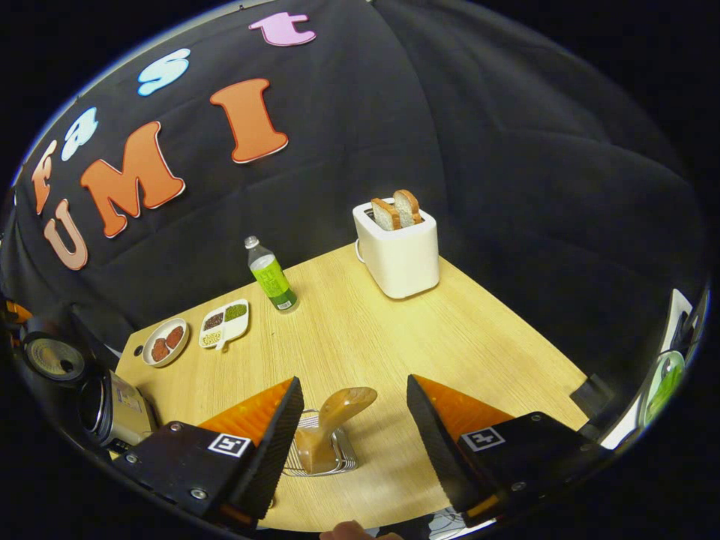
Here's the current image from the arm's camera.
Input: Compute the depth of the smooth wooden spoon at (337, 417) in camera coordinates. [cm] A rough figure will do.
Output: 14
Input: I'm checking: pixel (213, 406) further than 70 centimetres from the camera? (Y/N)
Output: N
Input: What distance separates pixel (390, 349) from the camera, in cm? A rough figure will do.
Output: 37
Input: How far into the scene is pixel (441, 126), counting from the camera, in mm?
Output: 630
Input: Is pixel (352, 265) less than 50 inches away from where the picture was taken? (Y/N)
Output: Y
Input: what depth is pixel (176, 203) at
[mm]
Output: 518
